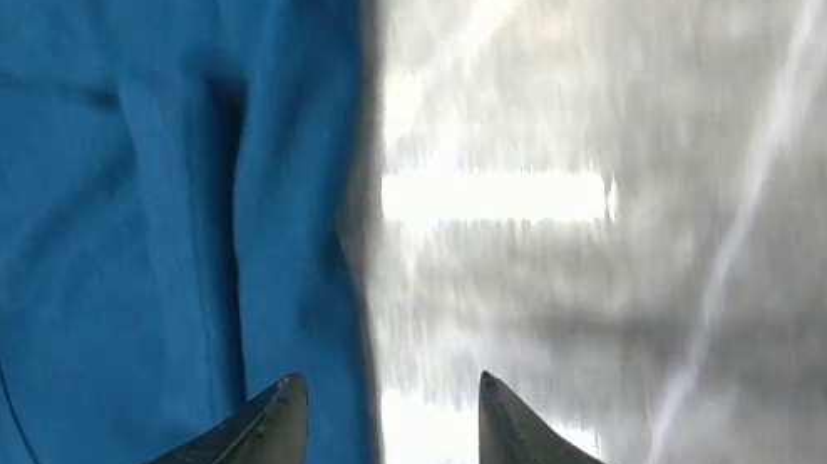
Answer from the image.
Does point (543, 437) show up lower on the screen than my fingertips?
Yes

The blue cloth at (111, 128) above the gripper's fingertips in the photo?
Yes

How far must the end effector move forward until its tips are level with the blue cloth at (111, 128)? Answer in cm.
~10.2 cm

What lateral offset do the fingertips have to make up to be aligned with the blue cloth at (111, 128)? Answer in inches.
Left 3.8 in

